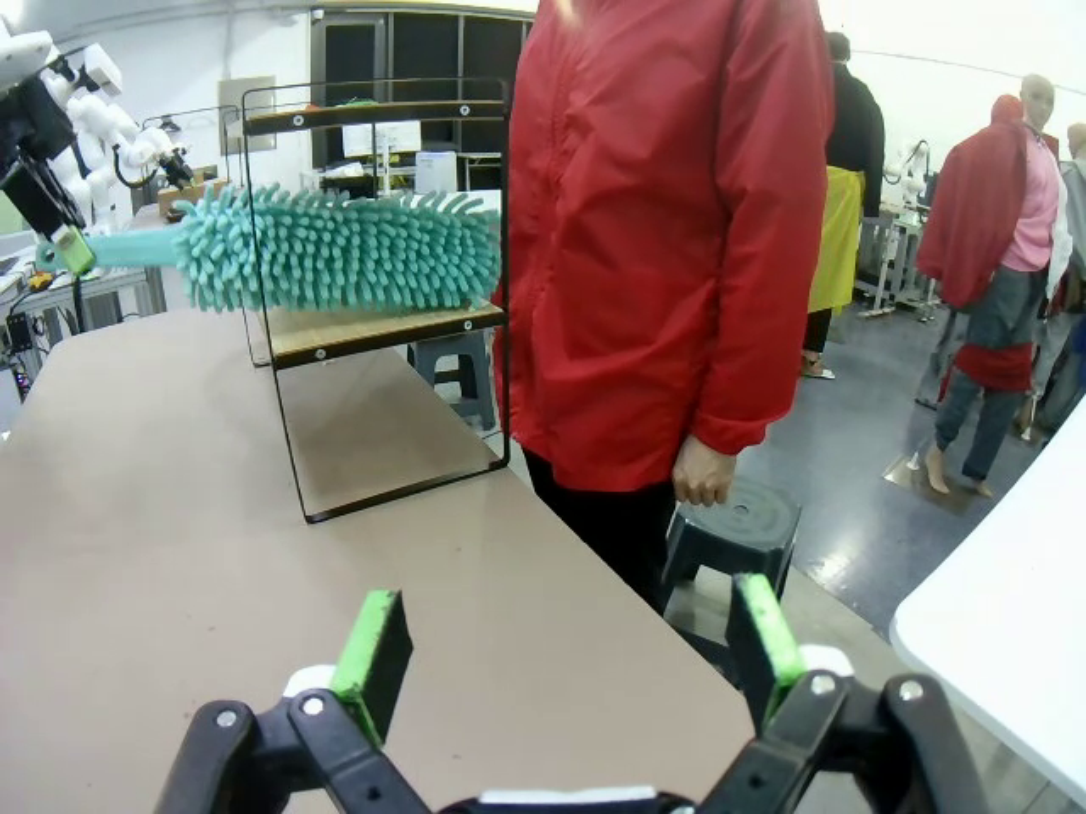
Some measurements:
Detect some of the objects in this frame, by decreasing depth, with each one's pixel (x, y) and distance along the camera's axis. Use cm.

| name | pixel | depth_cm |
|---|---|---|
| clothed mannequin | [927, 382] | 276.7 |
| white table | [150, 301] | 226.4 |
| clothed mannequin | [1061, 331] | 209.4 |
| clothed mannequin | [996, 241] | 159.4 |
| gray plastic stool | [755, 529] | 122.9 |
| black metal shelf rack | [284, 341] | 46.4 |
| white table | [160, 560] | 45.3 |
| white table | [1002, 623] | 40.6 |

